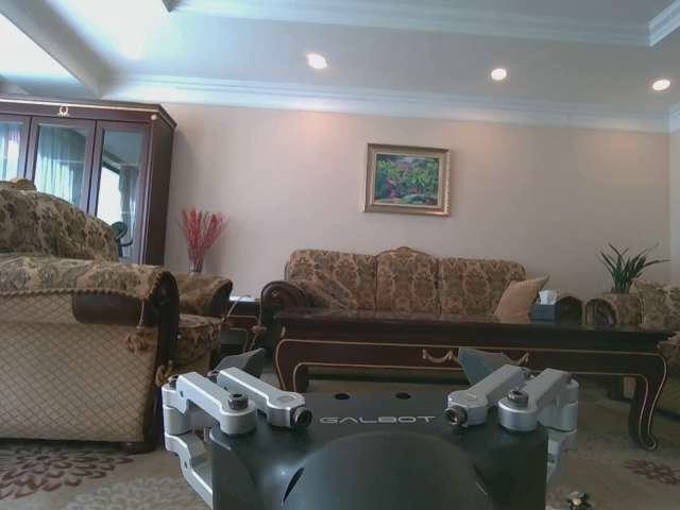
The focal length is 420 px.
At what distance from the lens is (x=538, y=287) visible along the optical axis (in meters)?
2.971

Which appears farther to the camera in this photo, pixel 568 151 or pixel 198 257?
pixel 568 151

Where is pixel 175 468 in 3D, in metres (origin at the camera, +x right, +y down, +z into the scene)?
(-0.541, 0.675, 1.346)

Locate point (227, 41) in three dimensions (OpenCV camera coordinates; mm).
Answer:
(-877, -1671, 3178)

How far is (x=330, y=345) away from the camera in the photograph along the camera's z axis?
5.505 feet

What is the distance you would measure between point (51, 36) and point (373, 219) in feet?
9.284

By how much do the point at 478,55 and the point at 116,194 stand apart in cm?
304.1

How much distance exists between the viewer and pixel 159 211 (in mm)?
3487

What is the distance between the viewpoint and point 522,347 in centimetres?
170.9

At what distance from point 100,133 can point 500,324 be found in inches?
129.68

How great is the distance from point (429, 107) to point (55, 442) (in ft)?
11.961

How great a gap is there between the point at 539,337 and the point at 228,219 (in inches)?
109.05

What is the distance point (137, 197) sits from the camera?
3.279 m

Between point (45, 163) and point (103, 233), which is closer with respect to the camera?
point (103, 233)

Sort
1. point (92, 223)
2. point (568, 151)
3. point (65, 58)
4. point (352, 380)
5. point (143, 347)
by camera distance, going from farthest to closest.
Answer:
point (568, 151) > point (65, 58) > point (352, 380) > point (92, 223) > point (143, 347)

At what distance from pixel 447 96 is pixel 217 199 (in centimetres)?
229.6

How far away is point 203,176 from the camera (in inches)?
146.07

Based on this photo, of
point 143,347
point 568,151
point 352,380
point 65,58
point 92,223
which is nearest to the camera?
point 143,347

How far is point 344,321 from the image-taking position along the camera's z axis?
65.60 inches

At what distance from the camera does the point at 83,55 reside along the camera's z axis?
3406mm

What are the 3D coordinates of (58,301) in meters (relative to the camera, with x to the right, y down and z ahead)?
(-0.898, 0.130, 1.311)

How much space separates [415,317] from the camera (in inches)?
70.25
